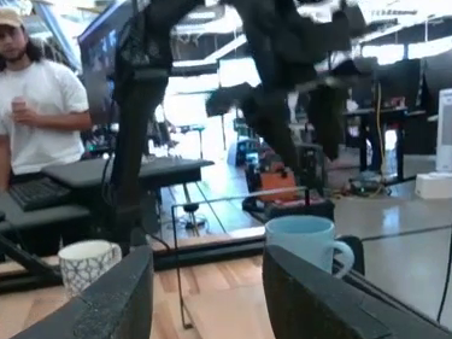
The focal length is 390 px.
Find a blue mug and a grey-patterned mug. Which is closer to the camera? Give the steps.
Blue mug: at (307, 246), depth ≈ 48.1 cm
Grey-patterned mug: at (88, 257), depth ≈ 57.7 cm
Comparison: 48.1 < 57.7
Closer: blue mug
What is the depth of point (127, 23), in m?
0.591
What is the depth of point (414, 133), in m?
4.733
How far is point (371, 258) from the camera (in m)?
2.702
